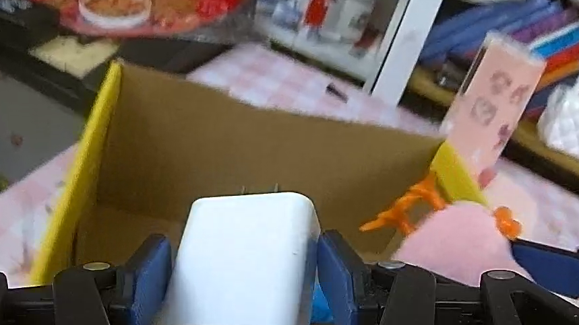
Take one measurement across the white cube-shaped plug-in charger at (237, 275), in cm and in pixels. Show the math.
Real size: about 3.9 cm
Endpoints: (173, 268), (313, 284)
Apparent size = sqrt((313 - 173)^2 + (284 - 268)^2) = 141 px
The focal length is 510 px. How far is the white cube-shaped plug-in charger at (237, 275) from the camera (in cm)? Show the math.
Distance from the camera = focal length * real size / apparent size = 510 * 3.9 / 141 = 14.1 cm
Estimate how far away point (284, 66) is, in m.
0.681
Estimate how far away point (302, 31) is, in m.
0.780
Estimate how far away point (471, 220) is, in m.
0.181
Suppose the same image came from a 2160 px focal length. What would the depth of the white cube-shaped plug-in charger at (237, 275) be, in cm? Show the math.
Distance from the camera = focal length * real size / apparent size = 2160 * 3.9 / 141 = 59.7 cm
